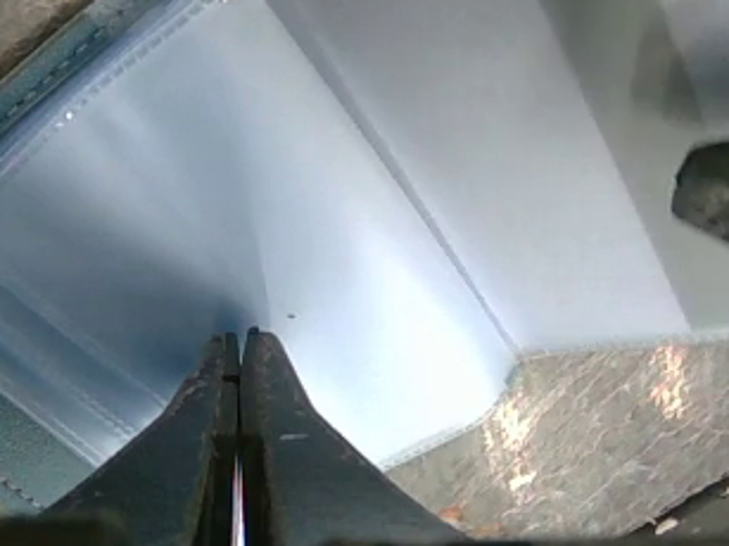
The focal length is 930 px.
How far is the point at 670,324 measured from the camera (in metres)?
0.16

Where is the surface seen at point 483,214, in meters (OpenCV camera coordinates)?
(0.019, -0.009, 0.153)

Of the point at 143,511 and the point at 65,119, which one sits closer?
the point at 143,511

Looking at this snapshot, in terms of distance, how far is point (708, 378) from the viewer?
234 millimetres

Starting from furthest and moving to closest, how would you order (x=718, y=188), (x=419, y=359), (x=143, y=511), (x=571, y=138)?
1. (x=419, y=359)
2. (x=571, y=138)
3. (x=718, y=188)
4. (x=143, y=511)

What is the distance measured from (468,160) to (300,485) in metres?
0.07

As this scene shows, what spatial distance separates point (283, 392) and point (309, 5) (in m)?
0.05

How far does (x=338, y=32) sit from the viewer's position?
131 mm

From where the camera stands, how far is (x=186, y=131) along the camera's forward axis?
12.9cm

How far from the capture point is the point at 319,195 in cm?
14.4

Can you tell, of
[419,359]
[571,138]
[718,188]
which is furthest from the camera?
[419,359]

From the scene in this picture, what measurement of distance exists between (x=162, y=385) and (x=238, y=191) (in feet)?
0.11

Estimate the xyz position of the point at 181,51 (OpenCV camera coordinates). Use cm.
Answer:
(-2.5, -3.0, 12.4)

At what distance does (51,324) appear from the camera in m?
0.13

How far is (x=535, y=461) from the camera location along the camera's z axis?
0.21m

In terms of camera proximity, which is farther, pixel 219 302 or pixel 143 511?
pixel 219 302

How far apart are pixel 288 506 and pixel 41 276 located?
0.06 meters

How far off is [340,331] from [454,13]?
5.7 centimetres

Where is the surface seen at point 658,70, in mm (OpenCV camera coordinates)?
(37, -26, 123)

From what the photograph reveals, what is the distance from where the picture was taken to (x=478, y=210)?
152mm

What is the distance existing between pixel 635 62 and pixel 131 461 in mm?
80

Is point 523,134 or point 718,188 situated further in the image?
point 523,134

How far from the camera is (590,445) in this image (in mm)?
222
